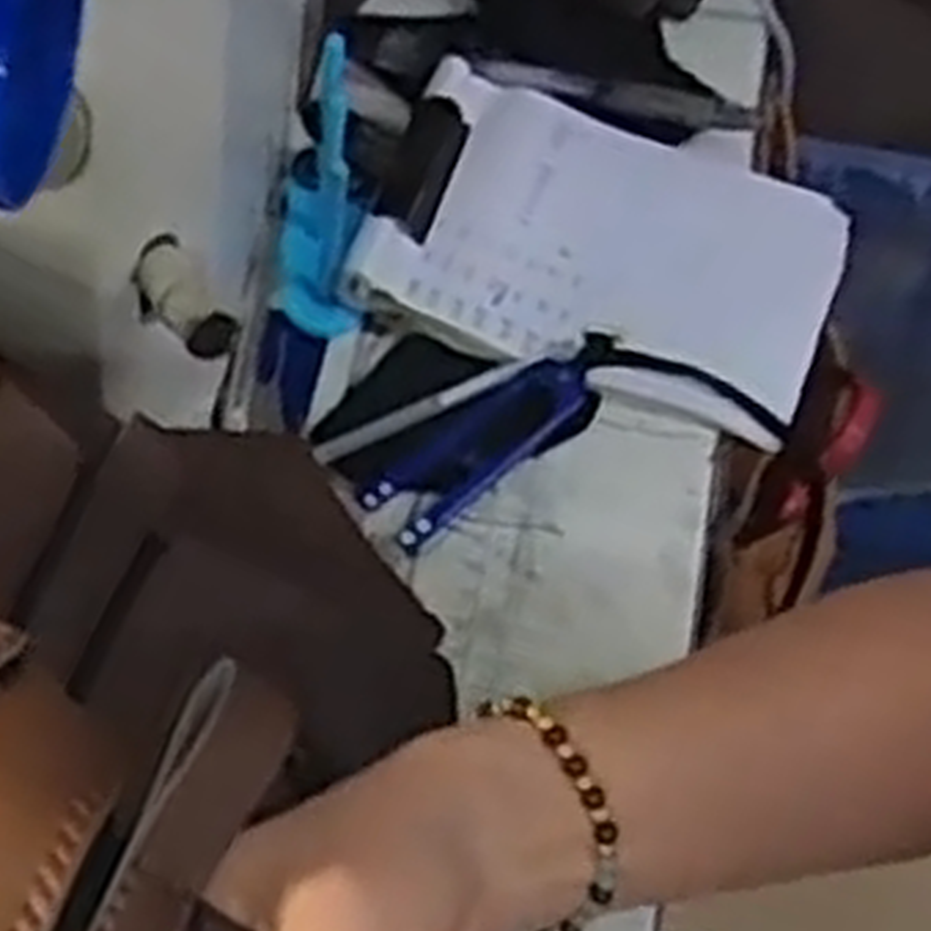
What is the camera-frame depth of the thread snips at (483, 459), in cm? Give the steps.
Edges: (368, 511), (569, 361)
True size across the line of sight ~ 7.6 cm
Size in pixels = sqrt((569 - 368)**2 + (511 - 361)**2) = 251 px
Focal length ~ 1690 px
Distance from the camera = focal length * true size / size in pixels = 1690 * 7.6 / 251 = 51.2 cm
